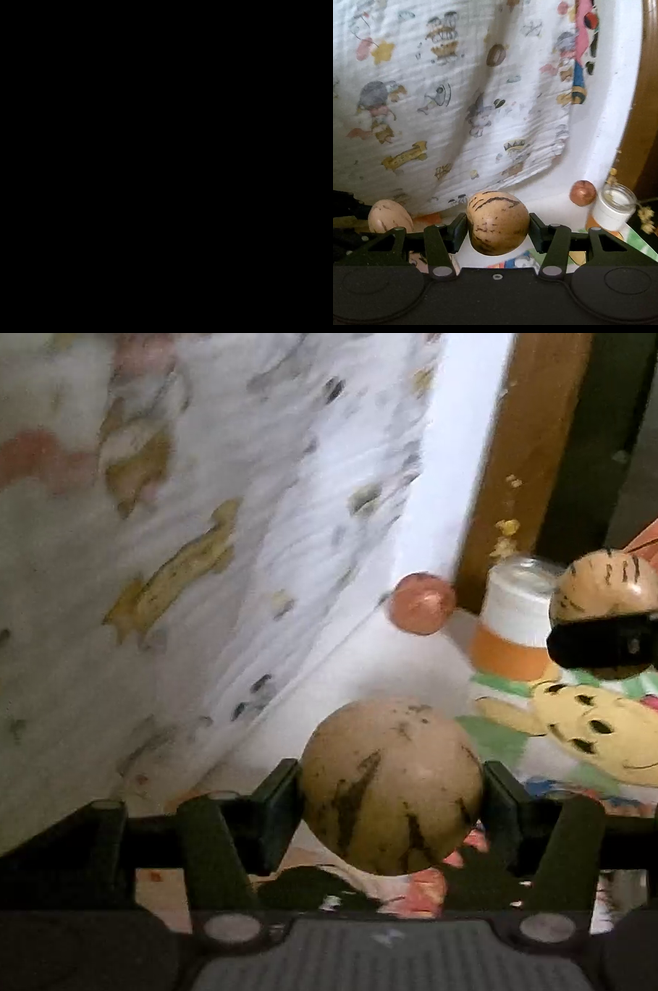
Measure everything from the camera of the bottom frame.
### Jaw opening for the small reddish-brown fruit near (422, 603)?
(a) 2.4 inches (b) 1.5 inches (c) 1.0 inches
a

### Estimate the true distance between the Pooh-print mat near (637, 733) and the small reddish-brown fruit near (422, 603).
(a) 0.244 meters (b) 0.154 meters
a

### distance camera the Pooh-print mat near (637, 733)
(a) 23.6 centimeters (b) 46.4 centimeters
b

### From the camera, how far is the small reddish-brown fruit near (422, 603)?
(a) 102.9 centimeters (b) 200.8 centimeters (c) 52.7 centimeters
c

